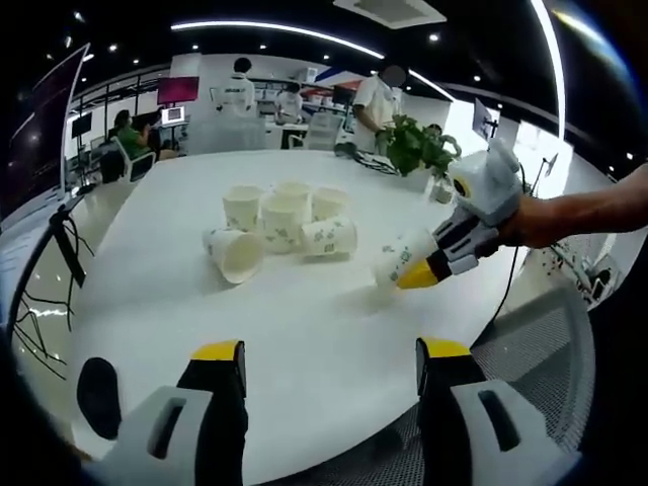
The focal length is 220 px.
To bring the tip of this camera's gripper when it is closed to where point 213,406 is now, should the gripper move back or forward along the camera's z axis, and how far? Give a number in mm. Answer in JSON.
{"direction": "back", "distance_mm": 77}

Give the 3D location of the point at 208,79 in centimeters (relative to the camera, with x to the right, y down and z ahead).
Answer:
(-247.9, -330.0, 289.9)

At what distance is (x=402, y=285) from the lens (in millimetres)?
243

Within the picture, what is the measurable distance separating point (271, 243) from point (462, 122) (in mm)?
5734

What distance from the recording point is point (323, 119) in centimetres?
228.9

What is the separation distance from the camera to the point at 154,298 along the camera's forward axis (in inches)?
8.67

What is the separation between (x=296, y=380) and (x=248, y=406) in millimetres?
60

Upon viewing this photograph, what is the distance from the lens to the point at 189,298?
0.242 metres

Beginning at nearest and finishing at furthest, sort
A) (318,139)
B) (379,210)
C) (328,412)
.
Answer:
(328,412) < (379,210) < (318,139)

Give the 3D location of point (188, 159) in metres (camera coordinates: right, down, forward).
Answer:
(-0.661, -0.382, 0.796)

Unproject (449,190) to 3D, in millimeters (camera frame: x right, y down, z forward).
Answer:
(495, -206, 769)

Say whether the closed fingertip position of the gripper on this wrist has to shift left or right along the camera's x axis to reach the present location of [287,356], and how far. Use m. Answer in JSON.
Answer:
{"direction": "left", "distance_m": 0.044}

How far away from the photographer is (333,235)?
0.338 metres

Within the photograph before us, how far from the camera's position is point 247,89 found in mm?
1782

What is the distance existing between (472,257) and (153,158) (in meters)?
2.454

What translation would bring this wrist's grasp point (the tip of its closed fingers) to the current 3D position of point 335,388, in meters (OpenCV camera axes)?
(0.009, 0.105, 0.062)

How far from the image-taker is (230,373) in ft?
0.224

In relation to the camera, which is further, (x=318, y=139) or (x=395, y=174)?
(x=318, y=139)

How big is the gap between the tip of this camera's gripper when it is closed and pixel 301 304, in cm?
16.1

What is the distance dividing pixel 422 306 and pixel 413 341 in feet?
0.246

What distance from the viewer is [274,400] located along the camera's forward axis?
0.163 m

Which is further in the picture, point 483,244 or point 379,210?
point 379,210

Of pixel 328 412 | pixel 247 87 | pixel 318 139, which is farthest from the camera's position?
pixel 318 139

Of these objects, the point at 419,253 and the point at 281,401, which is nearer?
the point at 281,401

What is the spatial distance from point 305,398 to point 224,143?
3.777 ft

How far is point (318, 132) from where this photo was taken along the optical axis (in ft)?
7.693

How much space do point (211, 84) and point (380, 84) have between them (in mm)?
3801
